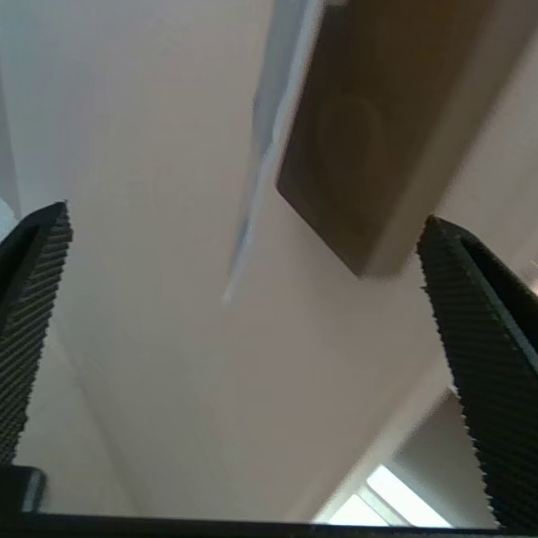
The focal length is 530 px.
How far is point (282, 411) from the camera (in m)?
0.367
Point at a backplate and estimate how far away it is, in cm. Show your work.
Pixel: (367, 111)
Edge pixels: (319, 29), (484, 126)
Size in pixels = sqrt((484 - 319)**2 + (126 - 29)**2) = 191 px
True size ~ 7.5 cm
Distance = focal length * true size / size in pixels = 530 * 7.5 / 191 = 20.8 cm
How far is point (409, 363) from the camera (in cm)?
24.8
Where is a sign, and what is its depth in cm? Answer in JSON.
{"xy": [397, 99], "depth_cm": 19.0}
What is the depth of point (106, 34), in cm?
46.0
